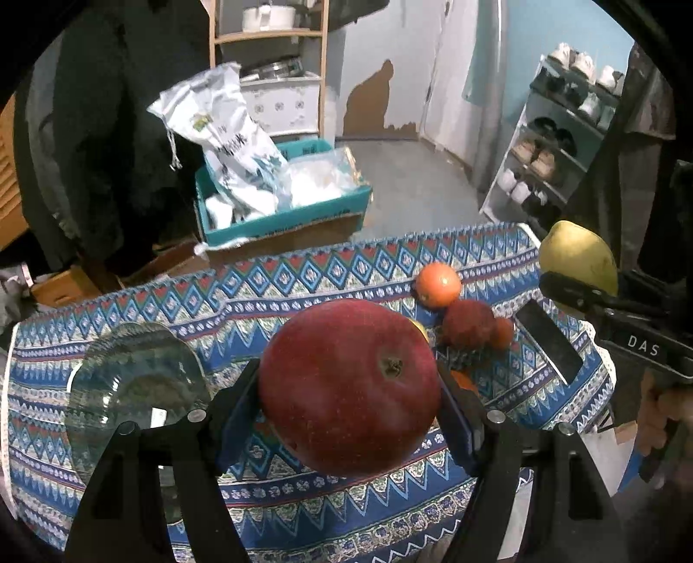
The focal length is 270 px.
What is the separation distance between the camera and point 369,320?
0.302 ft

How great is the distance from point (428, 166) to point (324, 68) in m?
1.067

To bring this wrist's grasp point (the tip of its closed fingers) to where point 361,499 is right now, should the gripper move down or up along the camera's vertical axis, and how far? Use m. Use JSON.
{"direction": "down", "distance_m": 0.169}

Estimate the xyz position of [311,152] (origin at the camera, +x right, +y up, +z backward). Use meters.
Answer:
(-0.090, 0.377, -0.646)

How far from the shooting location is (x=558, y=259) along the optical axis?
135mm

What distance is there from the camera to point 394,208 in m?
1.094

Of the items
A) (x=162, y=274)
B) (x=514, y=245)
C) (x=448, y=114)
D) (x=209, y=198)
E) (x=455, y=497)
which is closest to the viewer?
(x=455, y=497)

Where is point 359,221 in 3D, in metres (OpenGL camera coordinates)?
(0.033, 0.159, -0.590)

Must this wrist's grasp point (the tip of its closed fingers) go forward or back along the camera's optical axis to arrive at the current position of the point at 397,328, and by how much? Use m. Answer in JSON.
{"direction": "back", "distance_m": 0.036}

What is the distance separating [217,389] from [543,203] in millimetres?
1195

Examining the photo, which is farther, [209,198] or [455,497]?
[209,198]

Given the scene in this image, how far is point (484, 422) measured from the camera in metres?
0.067

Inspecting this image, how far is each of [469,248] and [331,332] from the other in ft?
1.339

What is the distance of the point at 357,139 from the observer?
152.1cm

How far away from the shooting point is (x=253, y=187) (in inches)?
19.30

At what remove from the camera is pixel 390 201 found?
1.124m

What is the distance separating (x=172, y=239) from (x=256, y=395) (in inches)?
31.70

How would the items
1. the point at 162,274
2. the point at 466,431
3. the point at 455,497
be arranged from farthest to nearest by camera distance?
the point at 162,274, the point at 455,497, the point at 466,431

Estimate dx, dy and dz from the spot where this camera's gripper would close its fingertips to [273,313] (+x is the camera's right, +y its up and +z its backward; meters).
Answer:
(-0.084, 0.009, -0.179)

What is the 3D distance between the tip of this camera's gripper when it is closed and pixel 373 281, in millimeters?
246

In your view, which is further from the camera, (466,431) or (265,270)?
(265,270)

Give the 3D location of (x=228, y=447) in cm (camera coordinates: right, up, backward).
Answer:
(-3.5, -4.7, -6.5)

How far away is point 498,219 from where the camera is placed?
43.92 inches

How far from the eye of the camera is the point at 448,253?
0.407m

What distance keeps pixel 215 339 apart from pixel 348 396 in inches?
10.65

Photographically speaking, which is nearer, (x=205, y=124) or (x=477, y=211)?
(x=205, y=124)

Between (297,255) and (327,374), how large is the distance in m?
0.298
